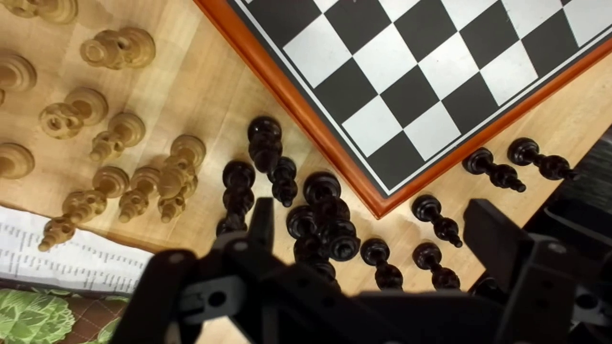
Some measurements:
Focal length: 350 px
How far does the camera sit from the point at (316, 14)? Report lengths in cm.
26.6
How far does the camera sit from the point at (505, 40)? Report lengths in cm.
29.1
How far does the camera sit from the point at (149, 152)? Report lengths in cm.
31.0
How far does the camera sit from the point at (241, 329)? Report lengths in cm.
11.0
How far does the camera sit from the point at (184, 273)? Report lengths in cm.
9.9
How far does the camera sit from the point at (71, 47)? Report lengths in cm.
27.1
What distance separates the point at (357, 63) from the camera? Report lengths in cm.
28.4
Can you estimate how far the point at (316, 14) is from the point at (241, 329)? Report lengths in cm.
23.2
